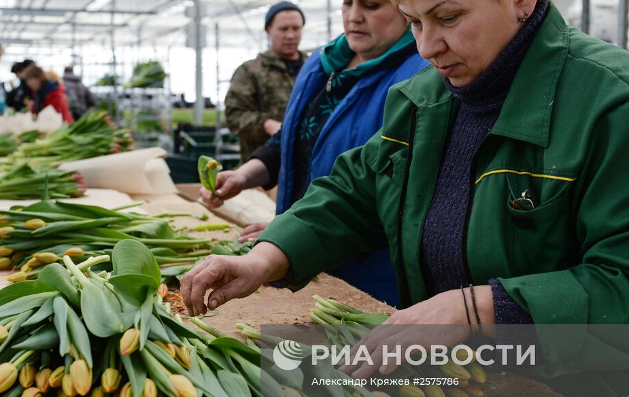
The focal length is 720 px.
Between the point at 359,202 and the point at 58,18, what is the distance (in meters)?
25.6

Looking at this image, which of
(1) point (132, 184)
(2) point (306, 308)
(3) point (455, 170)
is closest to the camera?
(3) point (455, 170)

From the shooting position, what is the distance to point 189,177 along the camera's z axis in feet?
21.5

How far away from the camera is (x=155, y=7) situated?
21.6m

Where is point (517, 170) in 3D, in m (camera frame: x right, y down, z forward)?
(0.33, -0.05, 1.22)

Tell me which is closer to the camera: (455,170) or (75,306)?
(75,306)

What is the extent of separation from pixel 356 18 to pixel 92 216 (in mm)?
946

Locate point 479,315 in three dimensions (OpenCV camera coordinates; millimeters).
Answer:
(248, 175, 1119)

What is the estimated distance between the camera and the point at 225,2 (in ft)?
75.8

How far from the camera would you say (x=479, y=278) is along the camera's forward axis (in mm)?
1274

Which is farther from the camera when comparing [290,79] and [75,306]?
[290,79]

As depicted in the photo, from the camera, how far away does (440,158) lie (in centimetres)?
139

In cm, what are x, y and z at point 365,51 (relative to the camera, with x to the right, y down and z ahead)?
(15, -43, 212)

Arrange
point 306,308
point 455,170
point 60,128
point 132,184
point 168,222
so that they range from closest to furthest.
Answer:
point 455,170, point 306,308, point 168,222, point 132,184, point 60,128

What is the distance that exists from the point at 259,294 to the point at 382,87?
0.68m

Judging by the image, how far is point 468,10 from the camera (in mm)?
1218

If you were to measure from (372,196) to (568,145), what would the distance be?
1.61 feet

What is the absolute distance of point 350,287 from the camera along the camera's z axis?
187cm

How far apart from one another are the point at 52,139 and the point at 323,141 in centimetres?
240

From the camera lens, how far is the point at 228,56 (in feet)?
118

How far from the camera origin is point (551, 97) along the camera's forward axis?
1.21 meters

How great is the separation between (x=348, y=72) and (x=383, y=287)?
0.63 meters

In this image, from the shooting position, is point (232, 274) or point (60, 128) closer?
point (232, 274)
